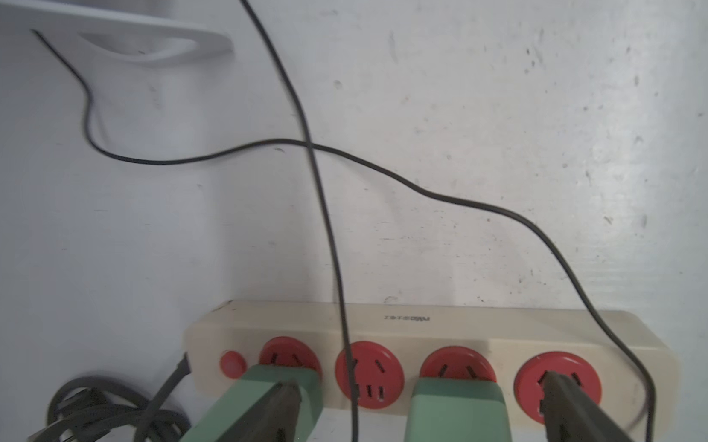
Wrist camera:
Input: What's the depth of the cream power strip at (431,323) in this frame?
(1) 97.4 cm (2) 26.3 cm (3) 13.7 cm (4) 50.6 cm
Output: 3
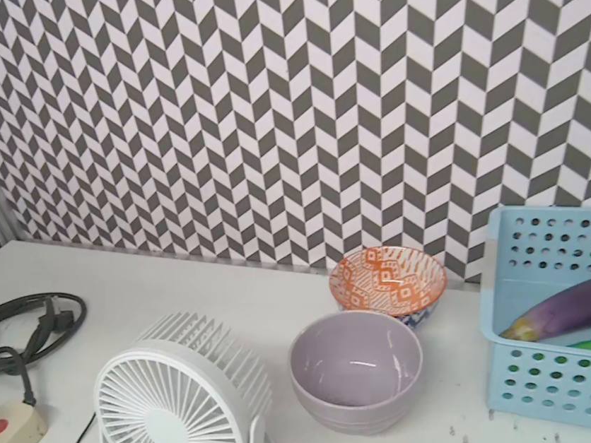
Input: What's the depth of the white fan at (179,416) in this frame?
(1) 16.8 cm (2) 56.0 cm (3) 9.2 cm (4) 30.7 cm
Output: 4
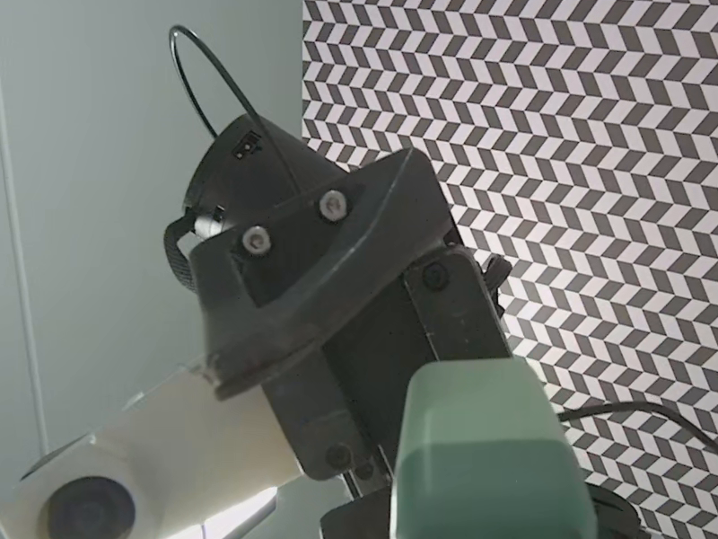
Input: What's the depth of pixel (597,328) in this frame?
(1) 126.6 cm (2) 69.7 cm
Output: 2
